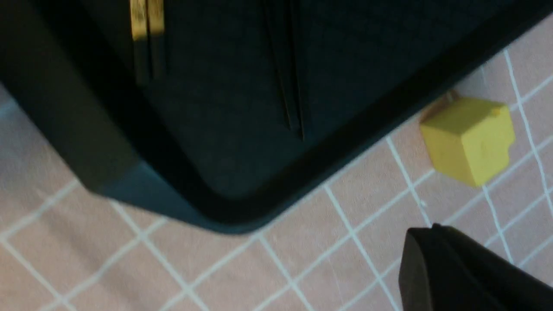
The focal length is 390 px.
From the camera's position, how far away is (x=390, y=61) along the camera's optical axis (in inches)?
9.05

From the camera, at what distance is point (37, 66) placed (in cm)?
14.6

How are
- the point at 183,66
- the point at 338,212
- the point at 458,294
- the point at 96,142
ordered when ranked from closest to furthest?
the point at 458,294 → the point at 96,142 → the point at 183,66 → the point at 338,212

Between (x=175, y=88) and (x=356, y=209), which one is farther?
(x=356, y=209)

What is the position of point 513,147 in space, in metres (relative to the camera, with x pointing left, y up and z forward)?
(-0.167, 0.009, 0.280)

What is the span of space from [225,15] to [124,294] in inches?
6.19

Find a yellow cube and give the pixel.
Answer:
(469, 138)

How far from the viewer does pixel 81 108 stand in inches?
6.04

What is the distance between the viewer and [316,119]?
0.733ft

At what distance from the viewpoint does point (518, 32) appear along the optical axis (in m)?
0.25

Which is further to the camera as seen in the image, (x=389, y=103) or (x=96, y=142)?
(x=389, y=103)

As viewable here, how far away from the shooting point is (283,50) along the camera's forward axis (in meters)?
0.21

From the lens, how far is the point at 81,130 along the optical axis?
0.511 feet

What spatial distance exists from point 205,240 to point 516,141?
227 mm

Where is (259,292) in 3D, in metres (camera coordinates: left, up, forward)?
(0.012, -0.081, 0.241)

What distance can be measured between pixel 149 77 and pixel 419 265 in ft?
0.49

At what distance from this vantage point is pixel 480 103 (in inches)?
9.83

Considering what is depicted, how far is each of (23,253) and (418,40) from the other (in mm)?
242
